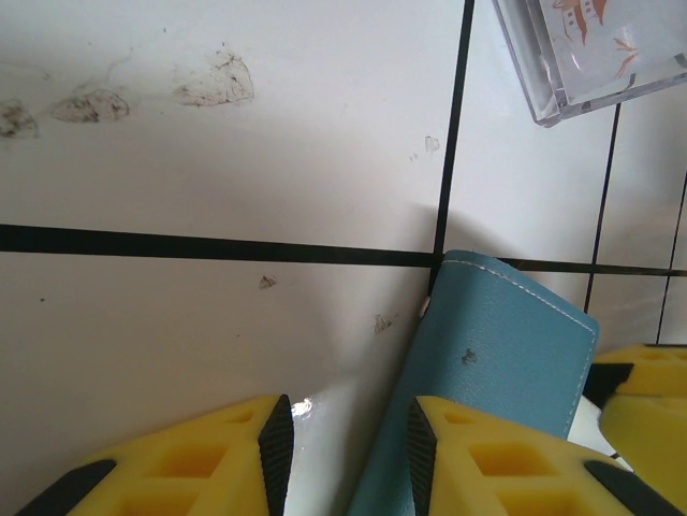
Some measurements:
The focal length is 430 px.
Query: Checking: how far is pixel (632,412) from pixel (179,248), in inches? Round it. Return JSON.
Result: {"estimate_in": 6}
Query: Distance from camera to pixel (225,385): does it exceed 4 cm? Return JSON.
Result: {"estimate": true}
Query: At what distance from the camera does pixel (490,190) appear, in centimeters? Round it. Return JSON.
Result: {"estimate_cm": 13}
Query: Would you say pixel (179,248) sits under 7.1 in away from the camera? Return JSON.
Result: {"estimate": true}
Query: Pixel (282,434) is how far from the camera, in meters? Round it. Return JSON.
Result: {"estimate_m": 0.09}
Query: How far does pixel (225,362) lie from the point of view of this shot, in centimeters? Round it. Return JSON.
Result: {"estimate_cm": 8}
